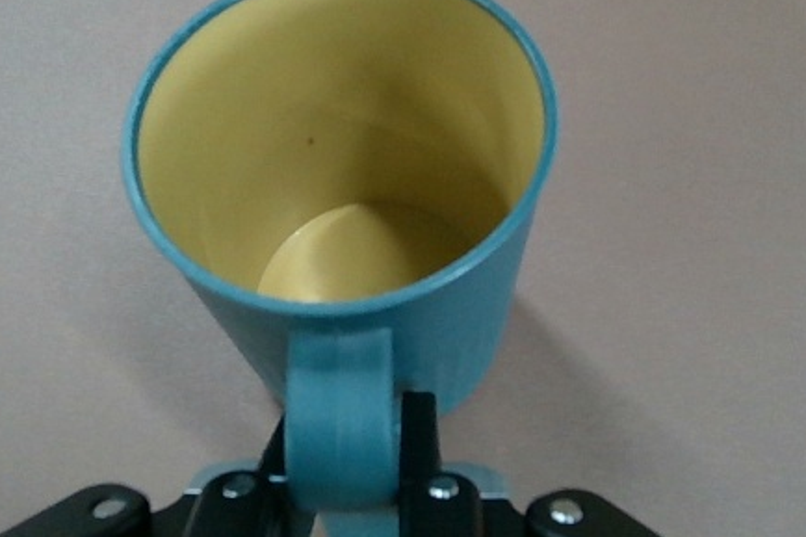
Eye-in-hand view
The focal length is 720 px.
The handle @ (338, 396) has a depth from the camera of 11.5 centimetres.
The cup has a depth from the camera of 19.3 centimetres.
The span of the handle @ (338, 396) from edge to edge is 1.8 centimetres.
